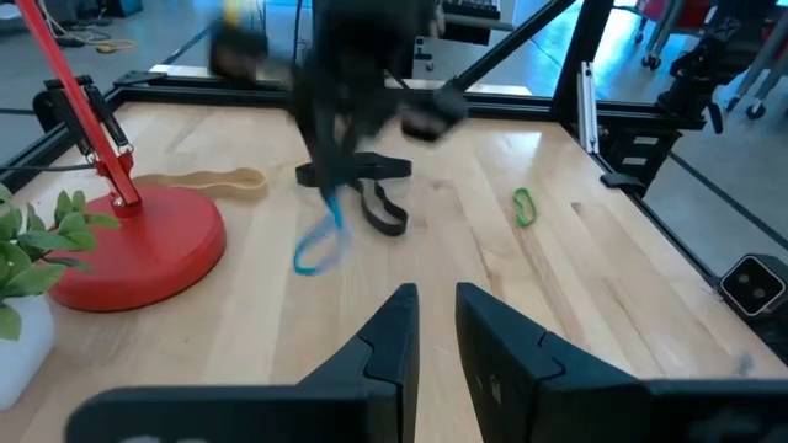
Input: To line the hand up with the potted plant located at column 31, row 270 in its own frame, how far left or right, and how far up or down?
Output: left by 0.203 meters, down by 0.037 meters
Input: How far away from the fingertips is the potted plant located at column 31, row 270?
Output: roughly 0.225 meters
